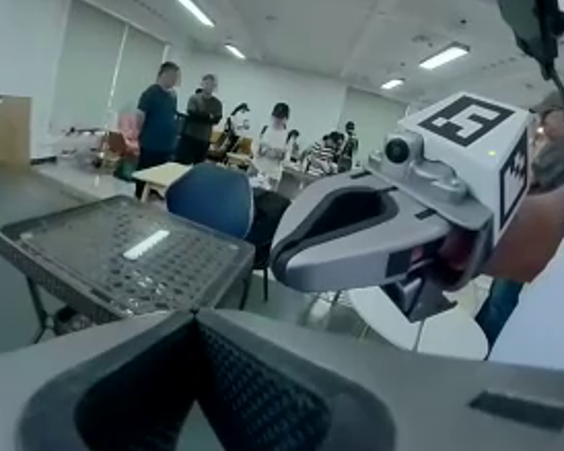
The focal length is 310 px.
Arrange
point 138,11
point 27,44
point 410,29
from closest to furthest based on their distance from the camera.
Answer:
point 27,44, point 410,29, point 138,11

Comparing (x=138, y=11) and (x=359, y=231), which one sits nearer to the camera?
(x=359, y=231)

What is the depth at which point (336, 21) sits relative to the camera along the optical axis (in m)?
3.792

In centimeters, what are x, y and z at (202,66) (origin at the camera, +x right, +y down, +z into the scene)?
(-139.4, -299.9, 528.3)

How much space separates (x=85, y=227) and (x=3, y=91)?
3.499 m

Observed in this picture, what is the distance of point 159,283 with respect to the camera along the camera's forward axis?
795 mm

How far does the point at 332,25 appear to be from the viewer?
13.007 feet

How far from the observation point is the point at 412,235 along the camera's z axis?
0.193m

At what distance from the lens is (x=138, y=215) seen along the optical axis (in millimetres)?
1134

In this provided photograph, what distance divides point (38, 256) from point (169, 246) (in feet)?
1.422

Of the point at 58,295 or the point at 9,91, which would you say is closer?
the point at 58,295

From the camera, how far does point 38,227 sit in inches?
30.23

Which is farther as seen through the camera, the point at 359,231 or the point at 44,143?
the point at 44,143

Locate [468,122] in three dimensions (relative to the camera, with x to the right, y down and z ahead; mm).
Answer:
(138, -68, 217)

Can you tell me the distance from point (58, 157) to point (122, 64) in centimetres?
216.1

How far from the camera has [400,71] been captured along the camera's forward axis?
5280mm

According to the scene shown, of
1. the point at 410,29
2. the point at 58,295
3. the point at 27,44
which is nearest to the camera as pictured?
the point at 58,295

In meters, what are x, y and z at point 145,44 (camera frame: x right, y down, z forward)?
(-2.532, -3.524, 4.983)

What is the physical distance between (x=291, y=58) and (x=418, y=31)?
2290 millimetres

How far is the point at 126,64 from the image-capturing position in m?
4.753

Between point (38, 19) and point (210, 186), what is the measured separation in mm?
3652

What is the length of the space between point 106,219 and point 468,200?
3.552 feet

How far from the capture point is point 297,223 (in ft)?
0.669
